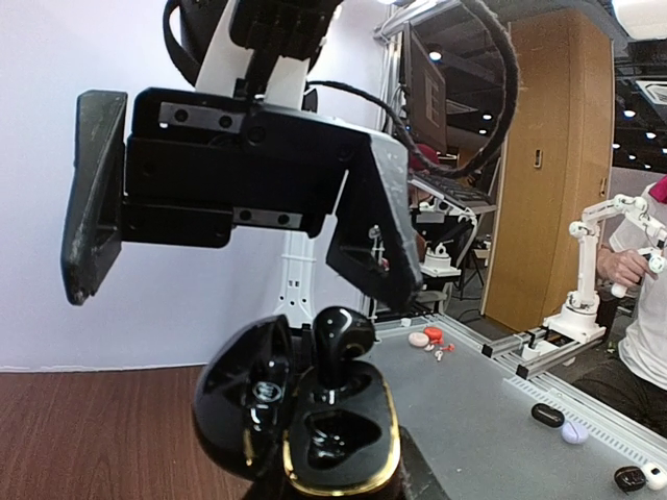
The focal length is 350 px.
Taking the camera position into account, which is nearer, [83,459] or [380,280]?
[380,280]

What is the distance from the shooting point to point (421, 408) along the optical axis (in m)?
0.566

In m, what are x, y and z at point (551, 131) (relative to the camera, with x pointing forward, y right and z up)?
(2.282, 1.629, 1.008)

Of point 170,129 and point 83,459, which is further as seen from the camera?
point 83,459

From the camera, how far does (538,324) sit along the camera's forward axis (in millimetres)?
2478

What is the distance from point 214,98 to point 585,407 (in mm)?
764

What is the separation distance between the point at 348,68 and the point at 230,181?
0.663m

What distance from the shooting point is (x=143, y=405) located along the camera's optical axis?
501 millimetres

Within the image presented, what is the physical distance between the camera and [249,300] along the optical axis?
2.382 ft

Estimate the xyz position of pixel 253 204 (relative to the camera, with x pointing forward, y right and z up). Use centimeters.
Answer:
(16.2, -4.2, 2.7)

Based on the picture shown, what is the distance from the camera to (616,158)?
3633 millimetres

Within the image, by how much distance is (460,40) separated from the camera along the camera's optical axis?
3.627 metres

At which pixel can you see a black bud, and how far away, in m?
[342,335], 0.094 m

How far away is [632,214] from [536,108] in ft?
7.718

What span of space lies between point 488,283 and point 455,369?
2.512m

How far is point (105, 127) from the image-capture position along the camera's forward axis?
0.090m

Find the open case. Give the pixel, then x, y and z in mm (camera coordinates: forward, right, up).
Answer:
[336, 450], at (67, -2, -40)

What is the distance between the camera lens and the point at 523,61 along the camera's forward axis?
7.883 ft

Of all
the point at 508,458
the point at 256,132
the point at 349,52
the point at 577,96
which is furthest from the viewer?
the point at 577,96
